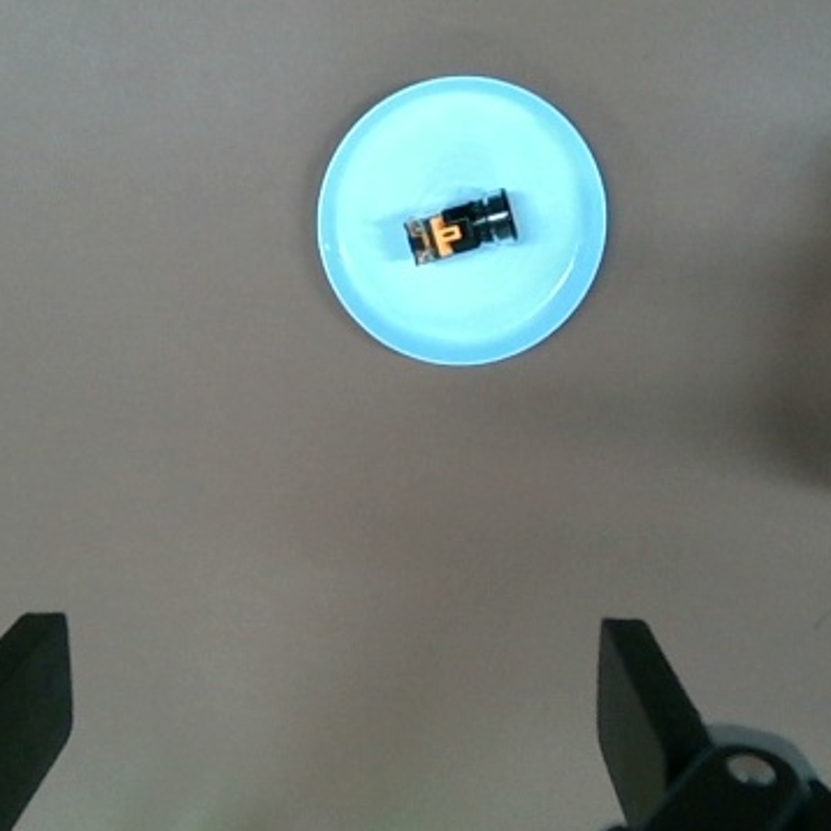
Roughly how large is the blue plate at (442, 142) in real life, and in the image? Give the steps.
Physical size ≈ 18.4 cm
Edge pixels: (461, 77), (461, 363)
Apparent size = 363 − 77 = 286 px
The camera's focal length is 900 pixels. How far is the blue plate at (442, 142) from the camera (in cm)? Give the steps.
Depth = focal length × physical size / apparent size = 900 × 18.4 / 286 = 57.9 cm
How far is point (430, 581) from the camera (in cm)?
65.0
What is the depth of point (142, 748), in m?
0.683
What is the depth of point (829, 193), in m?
0.587
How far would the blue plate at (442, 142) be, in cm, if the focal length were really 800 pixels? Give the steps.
Depth = focal length × physical size / apparent size = 800 × 18.4 / 286 = 51.5 cm
